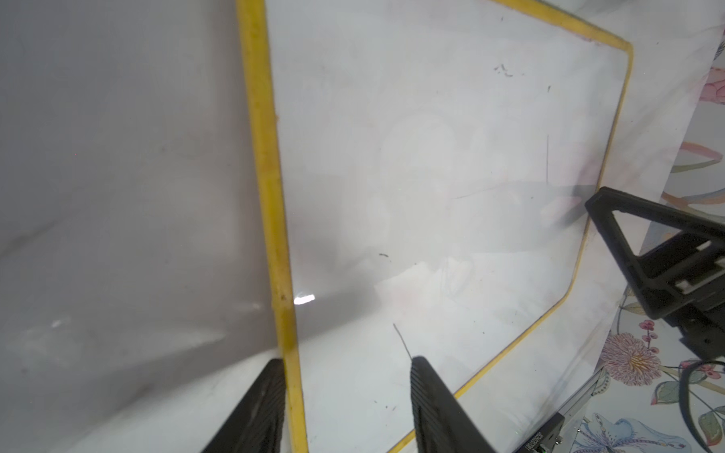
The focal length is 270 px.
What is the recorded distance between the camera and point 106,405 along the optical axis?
0.077 metres

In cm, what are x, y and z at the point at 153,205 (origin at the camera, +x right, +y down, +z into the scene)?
(-5.5, -0.5, 6.8)

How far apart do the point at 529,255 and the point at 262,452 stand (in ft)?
0.657

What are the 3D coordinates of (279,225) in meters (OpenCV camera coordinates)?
(-0.028, 0.000, 0.090)

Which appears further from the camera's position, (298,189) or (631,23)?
(631,23)

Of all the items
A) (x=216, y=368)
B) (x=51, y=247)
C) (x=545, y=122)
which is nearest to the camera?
(x=51, y=247)

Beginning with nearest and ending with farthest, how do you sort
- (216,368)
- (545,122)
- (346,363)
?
(216,368), (346,363), (545,122)

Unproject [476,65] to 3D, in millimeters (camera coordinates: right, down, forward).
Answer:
(48, -64, 115)

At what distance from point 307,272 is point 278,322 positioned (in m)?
0.021

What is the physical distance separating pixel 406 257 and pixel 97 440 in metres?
0.121

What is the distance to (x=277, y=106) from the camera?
0.076m

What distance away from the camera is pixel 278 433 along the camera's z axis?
3.36 inches

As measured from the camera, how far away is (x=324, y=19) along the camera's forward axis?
0.076 meters

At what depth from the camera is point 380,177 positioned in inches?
4.14

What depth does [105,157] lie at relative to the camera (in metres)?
0.060

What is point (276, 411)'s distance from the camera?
0.083 meters

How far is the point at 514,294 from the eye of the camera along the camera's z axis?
0.685ft

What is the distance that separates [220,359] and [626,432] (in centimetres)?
78.5

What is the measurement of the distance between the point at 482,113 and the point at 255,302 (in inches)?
4.85

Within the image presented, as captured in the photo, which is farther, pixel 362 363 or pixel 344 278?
pixel 362 363

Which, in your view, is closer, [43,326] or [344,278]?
[43,326]

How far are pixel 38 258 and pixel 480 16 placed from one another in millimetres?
158

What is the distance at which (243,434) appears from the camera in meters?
0.062
